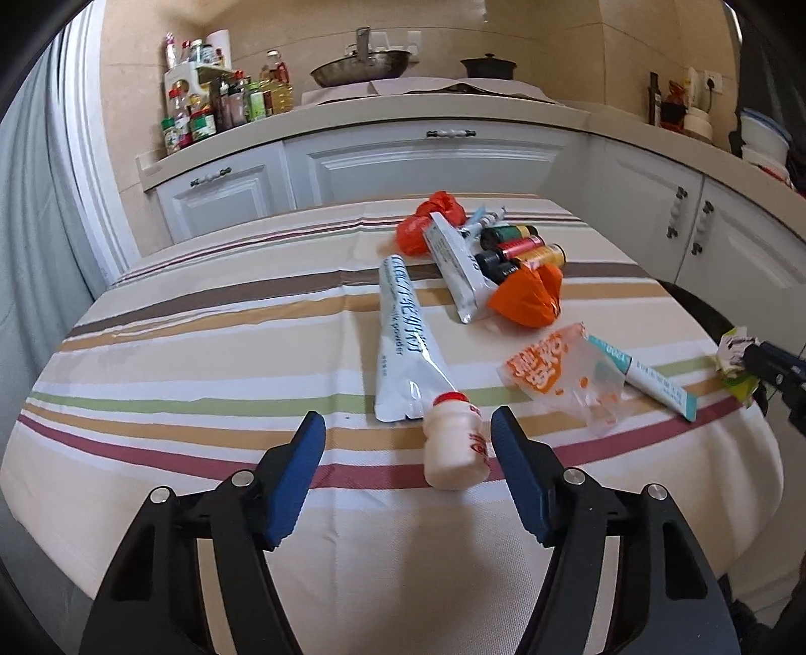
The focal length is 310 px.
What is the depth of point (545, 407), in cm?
14.3
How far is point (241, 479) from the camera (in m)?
0.072
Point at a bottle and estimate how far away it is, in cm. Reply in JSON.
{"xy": [454, 458], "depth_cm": 10.4}
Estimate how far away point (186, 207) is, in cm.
60.1
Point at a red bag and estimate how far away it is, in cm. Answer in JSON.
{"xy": [409, 237], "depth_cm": 26.2}
